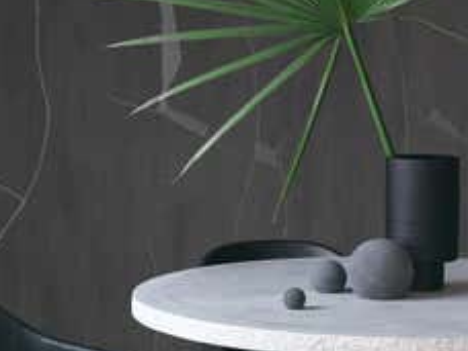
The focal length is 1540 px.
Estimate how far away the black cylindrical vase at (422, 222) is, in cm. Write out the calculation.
Endpoints: (422, 154), (422, 291)
Actual span ≈ 27.7 cm
Span in pixels = 291 - 154 = 137 px
Depth = focal length * actual span / span in pixels = 1540 * 27.7 / 137 = 311.4 cm
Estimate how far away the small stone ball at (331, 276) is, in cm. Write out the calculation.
Endpoints: (329, 258), (329, 294)
Actual span ≈ 7.2 cm
Span in pixels = 294 - 258 = 36 px
Depth = focal length * actual span / span in pixels = 1540 * 7.2 / 36 = 308.0 cm
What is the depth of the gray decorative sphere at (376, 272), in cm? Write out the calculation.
Endpoints: (347, 269), (413, 269)
Actual span ≈ 12.9 cm
Span in pixels = 413 - 347 = 66 px
Depth = focal length * actual span / span in pixels = 1540 * 12.9 / 66 = 301.0 cm
